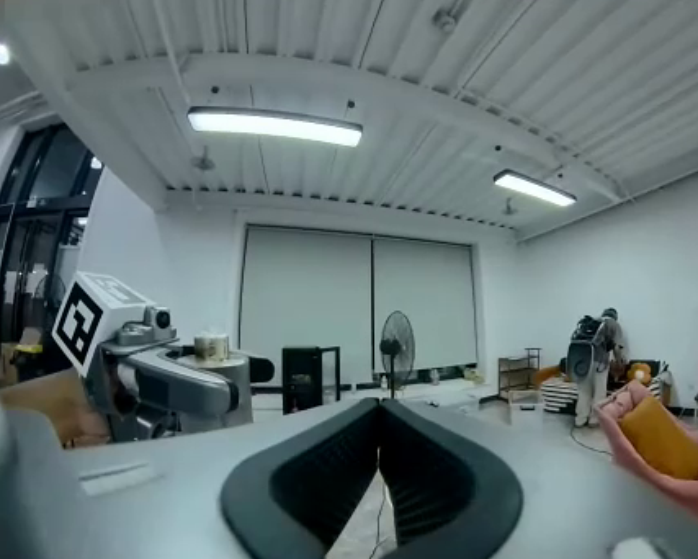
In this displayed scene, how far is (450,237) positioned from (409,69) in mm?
2736

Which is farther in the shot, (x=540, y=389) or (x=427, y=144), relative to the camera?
(x=540, y=389)

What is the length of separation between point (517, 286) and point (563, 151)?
258.3 centimetres

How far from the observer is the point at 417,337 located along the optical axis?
11.562 ft

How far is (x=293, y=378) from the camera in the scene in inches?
103.93

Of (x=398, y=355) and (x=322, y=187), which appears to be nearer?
(x=398, y=355)

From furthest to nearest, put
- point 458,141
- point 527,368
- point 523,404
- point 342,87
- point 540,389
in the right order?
point 527,368, point 540,389, point 523,404, point 458,141, point 342,87

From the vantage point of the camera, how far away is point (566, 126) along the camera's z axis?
1479mm

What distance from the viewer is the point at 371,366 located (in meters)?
3.357

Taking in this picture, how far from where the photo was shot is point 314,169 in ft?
8.652

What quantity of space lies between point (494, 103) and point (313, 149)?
1.670 m

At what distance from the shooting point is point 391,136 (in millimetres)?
2058

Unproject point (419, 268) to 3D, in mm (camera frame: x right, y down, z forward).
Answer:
(1083, -170, 3720)

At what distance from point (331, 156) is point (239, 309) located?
221.4 centimetres

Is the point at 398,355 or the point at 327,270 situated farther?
the point at 327,270

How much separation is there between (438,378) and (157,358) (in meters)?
3.871

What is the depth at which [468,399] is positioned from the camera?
2921 mm

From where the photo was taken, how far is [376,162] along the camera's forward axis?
2.469 m

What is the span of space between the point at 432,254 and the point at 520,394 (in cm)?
245.0

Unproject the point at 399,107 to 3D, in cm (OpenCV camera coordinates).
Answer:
(31.6, -119.2, 148.9)

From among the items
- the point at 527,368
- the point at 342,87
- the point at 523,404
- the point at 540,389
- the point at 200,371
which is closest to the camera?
the point at 200,371

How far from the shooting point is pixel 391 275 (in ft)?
11.896

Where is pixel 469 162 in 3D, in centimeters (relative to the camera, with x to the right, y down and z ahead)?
(124.2, -125.3, 228.1)
